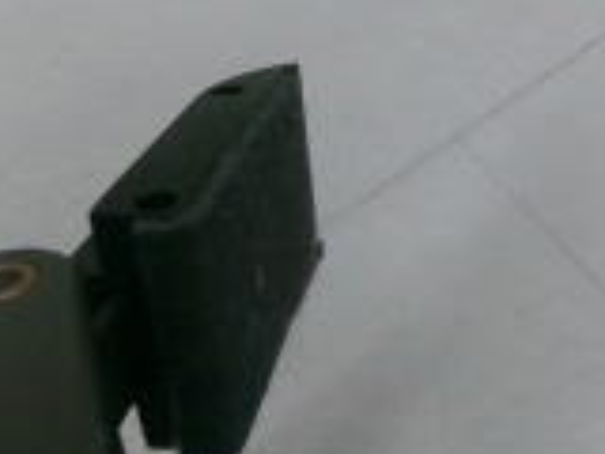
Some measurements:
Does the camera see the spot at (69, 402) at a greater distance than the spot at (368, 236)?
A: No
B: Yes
A
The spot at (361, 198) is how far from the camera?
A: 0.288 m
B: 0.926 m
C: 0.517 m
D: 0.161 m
D
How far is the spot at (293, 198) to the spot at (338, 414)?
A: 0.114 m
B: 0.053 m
B
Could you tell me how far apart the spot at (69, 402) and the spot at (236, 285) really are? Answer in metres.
0.023 m
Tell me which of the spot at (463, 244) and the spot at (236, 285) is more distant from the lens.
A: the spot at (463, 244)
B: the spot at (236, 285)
A
